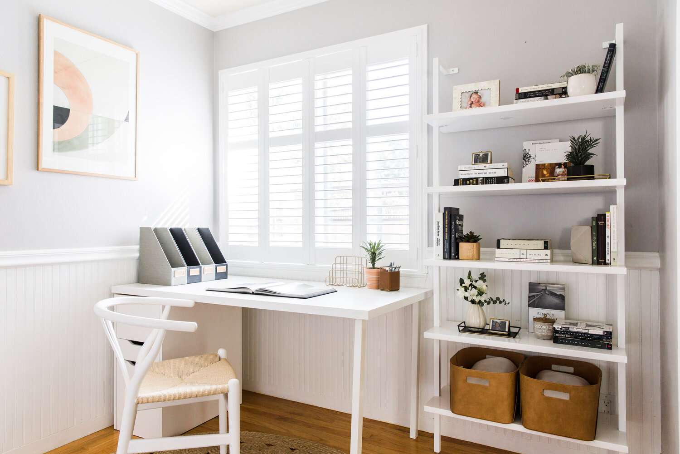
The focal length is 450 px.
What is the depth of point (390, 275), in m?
2.246
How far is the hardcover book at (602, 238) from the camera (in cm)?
178.4
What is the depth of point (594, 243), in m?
1.805
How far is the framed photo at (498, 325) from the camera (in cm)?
201.2
